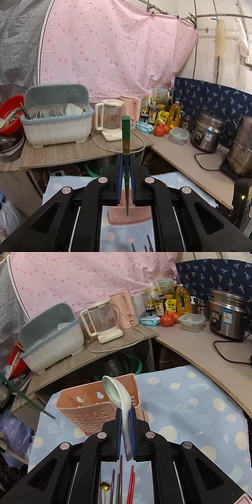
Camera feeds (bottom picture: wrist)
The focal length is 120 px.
i need the depth for the counter near (105, 347)
Use cm. Leave out the unit. 58.9
The blue dotted cloth near (193, 410) further away than the dish rack near (51, 339)? No
Which is the more faraway one, the point at (50, 317) or the point at (185, 378)? point at (50, 317)
What's the camera's distance to the holder near (90, 412)? Use cm. Leave out the unit. 23.3
How far into the scene is the point at (221, 417), counting from the camera? Use cm. Leave out the unit. 24.7
